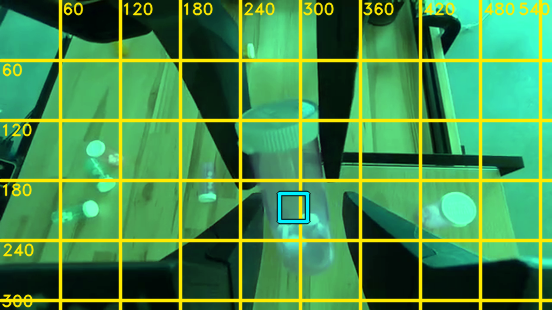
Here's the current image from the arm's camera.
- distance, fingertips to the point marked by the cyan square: 1.1cm
